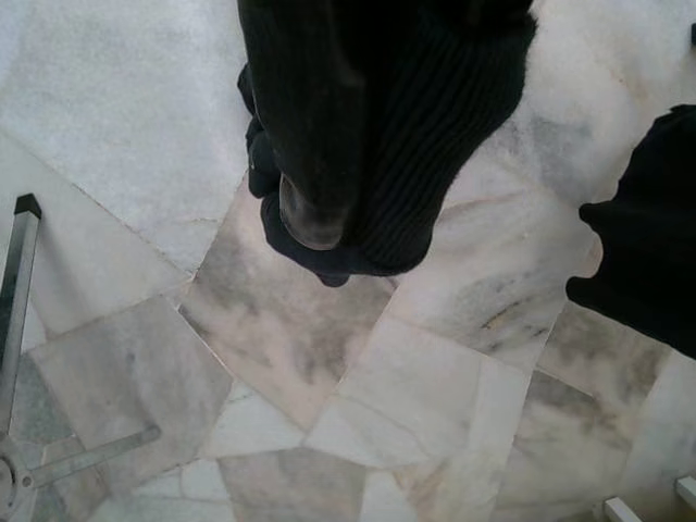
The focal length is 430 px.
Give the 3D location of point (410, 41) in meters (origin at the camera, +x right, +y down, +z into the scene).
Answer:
(0.009, -0.033, 0.064)

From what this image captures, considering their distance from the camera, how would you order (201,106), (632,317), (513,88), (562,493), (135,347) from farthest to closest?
1. (562,493)
2. (135,347)
3. (201,106)
4. (632,317)
5. (513,88)

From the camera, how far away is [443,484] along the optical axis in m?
0.932

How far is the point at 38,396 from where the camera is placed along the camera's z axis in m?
0.709

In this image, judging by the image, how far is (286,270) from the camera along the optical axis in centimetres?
72.0

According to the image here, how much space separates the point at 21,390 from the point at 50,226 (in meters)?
0.285

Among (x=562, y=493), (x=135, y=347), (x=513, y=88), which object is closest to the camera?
(x=513, y=88)

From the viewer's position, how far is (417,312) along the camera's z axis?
2.587 ft

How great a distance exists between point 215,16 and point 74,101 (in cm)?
22.6

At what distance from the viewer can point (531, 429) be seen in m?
0.926

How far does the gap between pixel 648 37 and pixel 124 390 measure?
104.9cm

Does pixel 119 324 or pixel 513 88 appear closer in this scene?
pixel 513 88

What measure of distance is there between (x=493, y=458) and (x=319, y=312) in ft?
1.716

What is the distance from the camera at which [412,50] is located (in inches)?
2.54

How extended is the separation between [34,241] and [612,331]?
3.367 feet

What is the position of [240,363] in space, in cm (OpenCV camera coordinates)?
(-18.7, 16.6, 75.8)

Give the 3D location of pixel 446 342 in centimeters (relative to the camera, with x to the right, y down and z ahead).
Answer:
(18.4, 13.8, 81.9)

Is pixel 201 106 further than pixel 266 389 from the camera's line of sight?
No

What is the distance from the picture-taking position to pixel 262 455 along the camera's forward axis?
0.824m

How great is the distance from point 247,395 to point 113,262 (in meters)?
0.317

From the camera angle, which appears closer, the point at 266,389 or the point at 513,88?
the point at 513,88

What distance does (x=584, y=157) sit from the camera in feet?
2.471

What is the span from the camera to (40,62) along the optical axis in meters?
0.575
